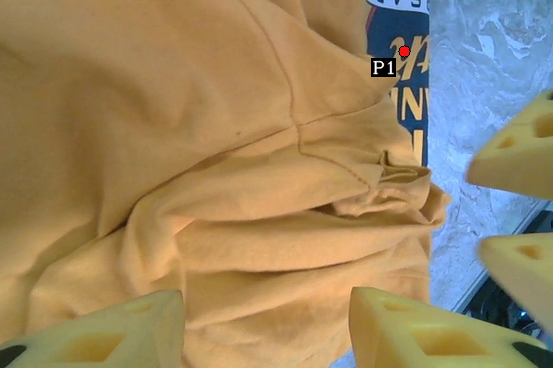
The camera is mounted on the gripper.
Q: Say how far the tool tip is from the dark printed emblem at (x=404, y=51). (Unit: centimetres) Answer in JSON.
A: {"value_cm": 21.1}
